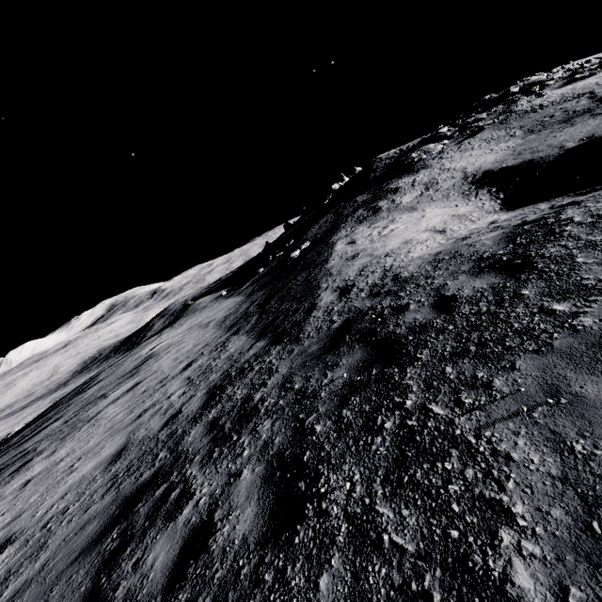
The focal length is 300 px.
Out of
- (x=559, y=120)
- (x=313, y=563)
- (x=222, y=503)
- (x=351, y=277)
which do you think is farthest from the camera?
(x=559, y=120)

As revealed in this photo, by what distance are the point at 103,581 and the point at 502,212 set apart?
40.5 ft

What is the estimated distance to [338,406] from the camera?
3.51m

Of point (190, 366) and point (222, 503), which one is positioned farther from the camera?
point (190, 366)

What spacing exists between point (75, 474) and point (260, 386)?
4493mm

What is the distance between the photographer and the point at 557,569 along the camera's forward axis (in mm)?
1362

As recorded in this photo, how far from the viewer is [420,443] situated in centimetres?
239

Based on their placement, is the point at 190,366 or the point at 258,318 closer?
the point at 190,366

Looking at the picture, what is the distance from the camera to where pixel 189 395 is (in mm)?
7336

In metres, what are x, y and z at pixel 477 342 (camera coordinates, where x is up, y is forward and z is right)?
(-0.44, 3.13, 1.84)

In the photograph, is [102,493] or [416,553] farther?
[102,493]

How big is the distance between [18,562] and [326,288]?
7835mm

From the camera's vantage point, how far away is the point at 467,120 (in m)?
26.1

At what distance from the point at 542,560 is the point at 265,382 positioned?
445 cm

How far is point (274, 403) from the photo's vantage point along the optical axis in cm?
455

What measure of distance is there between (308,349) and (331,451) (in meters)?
3.00

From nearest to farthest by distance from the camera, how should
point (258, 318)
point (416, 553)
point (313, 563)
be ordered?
point (416, 553)
point (313, 563)
point (258, 318)

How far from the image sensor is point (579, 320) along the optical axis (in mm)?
2631

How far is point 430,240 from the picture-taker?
884 centimetres

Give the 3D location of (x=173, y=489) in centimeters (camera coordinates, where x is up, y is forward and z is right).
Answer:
(-241, 385, -163)

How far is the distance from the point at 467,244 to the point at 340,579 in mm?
6276

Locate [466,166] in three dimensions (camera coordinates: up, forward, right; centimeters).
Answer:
(798, 1780, 976)

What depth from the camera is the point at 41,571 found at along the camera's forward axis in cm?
376
